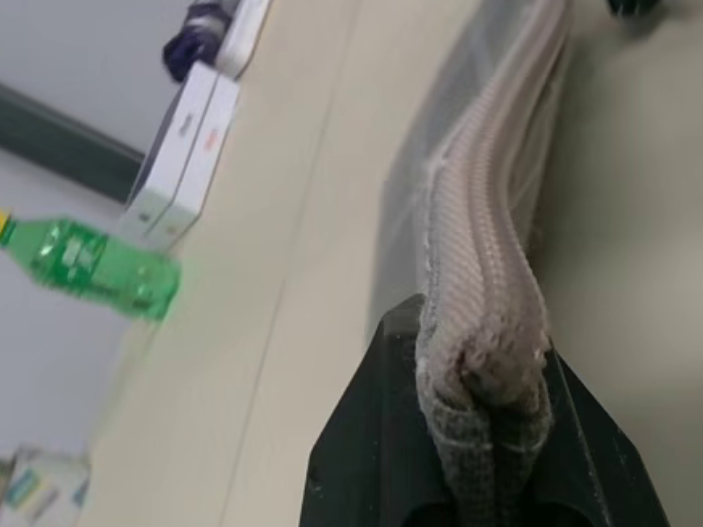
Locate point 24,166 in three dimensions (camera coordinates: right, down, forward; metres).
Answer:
(-0.460, -0.137, 0.922)

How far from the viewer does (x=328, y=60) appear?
0.439 metres

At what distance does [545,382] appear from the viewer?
69 mm

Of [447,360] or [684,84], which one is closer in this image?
[447,360]

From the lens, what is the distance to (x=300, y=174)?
39.4 cm

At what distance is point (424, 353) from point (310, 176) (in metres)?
0.322

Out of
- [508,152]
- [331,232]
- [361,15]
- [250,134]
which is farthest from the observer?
[250,134]

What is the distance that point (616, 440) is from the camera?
0.207ft

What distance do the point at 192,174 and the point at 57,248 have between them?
5.40 inches

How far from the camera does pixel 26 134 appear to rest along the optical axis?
892 mm

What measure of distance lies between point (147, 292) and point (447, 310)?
0.499m

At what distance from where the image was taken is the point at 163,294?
1.756ft

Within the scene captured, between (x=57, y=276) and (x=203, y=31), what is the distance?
1.018ft

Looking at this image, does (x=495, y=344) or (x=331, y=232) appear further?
(x=331, y=232)

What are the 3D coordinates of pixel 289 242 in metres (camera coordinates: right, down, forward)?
(-0.035, -0.012, 0.362)

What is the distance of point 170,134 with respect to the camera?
1.951ft

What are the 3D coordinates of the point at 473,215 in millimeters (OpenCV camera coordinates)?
(14, -6, 73)

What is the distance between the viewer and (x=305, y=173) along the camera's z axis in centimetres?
38.6

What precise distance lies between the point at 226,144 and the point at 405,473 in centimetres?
57.7

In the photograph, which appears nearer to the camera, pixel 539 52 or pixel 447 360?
pixel 447 360

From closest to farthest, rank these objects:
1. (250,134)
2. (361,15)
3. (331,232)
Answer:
(331,232)
(361,15)
(250,134)

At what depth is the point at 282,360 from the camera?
303 mm
